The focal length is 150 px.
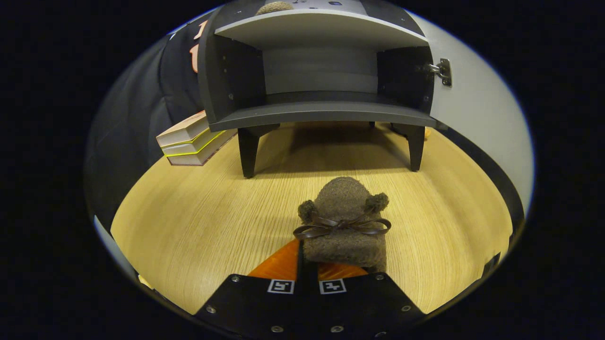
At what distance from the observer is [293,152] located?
33.5 cm

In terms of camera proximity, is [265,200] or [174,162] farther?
[174,162]

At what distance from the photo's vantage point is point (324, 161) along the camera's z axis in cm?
30.2

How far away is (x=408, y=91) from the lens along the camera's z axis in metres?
0.219

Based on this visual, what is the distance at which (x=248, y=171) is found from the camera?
26.2cm

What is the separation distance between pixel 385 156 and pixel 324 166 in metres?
0.145

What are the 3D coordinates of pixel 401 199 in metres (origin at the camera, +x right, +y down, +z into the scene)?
(0.149, 0.041, 0.207)

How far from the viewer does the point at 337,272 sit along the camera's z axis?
0.277ft

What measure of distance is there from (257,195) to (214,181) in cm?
11.5

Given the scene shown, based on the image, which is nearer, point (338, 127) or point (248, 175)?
point (248, 175)

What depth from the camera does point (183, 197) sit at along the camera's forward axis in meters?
0.238

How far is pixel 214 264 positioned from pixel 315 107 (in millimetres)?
272

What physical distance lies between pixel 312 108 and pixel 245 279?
216 mm

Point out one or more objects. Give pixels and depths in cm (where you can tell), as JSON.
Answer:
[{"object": "wooden tabletop", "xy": [199, 217], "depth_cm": 19.9}, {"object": "metal hinge", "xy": [442, 72]}, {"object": "dark shoe cabinet", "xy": [322, 114], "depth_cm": 17.9}, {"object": "brown fuzzy shoe", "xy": [342, 203]}]

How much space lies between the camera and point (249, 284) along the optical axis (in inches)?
2.42

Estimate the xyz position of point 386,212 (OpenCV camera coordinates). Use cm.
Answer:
(11.2, 5.8, 19.2)

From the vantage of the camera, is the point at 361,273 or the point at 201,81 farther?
the point at 201,81

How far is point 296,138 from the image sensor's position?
15.54 inches
